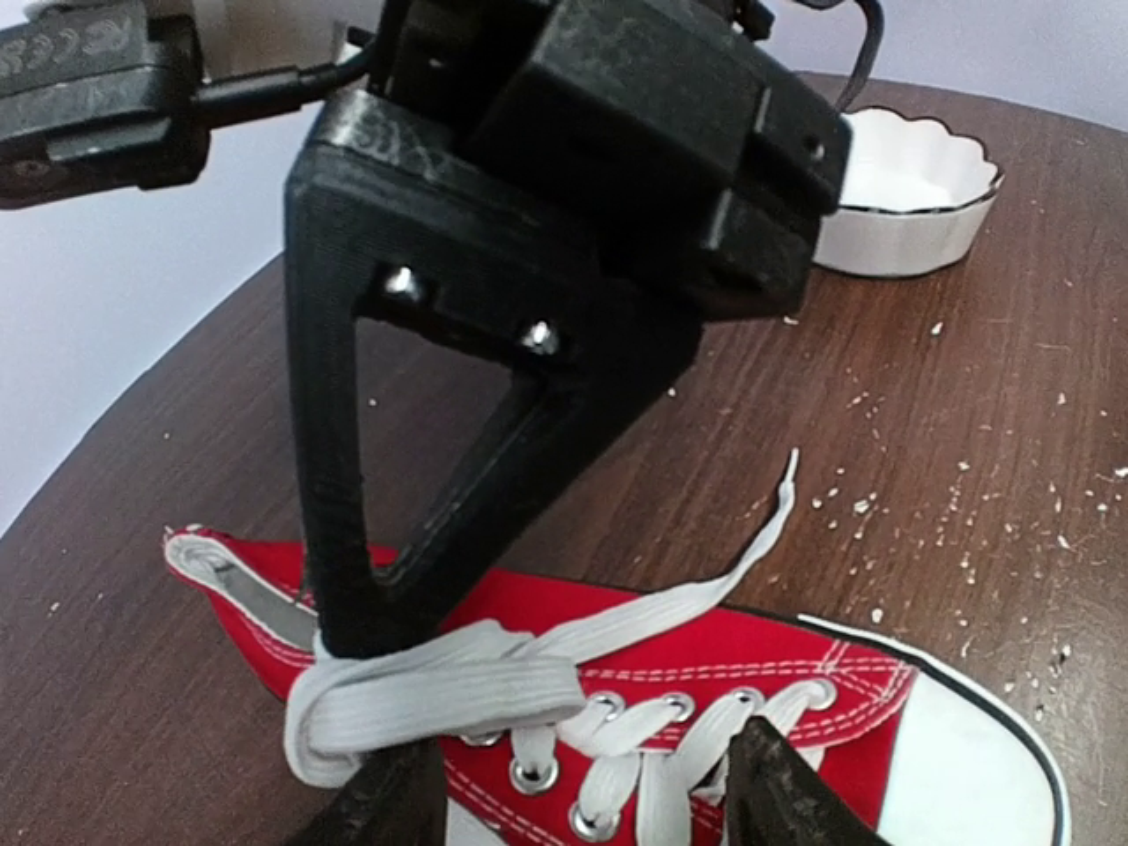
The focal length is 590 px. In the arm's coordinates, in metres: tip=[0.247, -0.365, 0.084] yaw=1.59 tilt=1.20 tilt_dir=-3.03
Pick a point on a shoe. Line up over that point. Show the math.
Shoe: pixel (621, 695)
Spot straight below the gripper: (605, 767)
Gap right in the picture ≈ 0.000 m
Gap up in the picture ≈ 0.020 m
Picture right, in the arm's axes = (cos(yaw), sin(yaw)) = (cos(1.59), sin(1.59)) = (-0.019, 1.000)
Picture up, in the arm's axes = (-sin(yaw), cos(yaw)) = (-1.000, -0.019)
Move = gap right × picture right + gap up × picture up = 0.000 × (-0.019, 1.000) + 0.020 × (-1.000, -0.019) = (-0.020, 0.000) m
Goal = tip + move = (0.247, -0.365) + (-0.020, 0.000) = (0.227, -0.365) m
Distance to move = √((-0.020)² + 0.000²) = 0.02000 m
Lined up to begin with (within 0.02 m)? 0.02000 ≥ 0.02, so no
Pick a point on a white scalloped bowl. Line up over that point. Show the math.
White scalloped bowl: pixel (922, 184)
Spot straight below the gripper: (605, 767)
Gap right in the picture ≈ 0.190 m
Gap up in the picture ≈ 0.281 m
Picture right, in the arm's axes = (cos(yaw), sin(yaw)) = (cos(1.59), sin(1.59)) = (-0.019, 1.000)
Picture up, in the arm's axes = (-sin(yaw), cos(yaw)) = (-1.000, -0.019)
Move = gap right × picture right + gap up × picture up = 0.190 × (-0.019, 1.000) + 0.281 × (-1.000, -0.019) = (-0.285, 0.185) m
Goal = tip + move = (0.247, -0.365) + (-0.285, 0.185) = (-0.038, -0.180) m
Distance to move = √((-0.285)² + 0.185²) = 0.340 m
Lined up to begin with (within 0.02 m)? 0.340 ≥ 0.02, so no
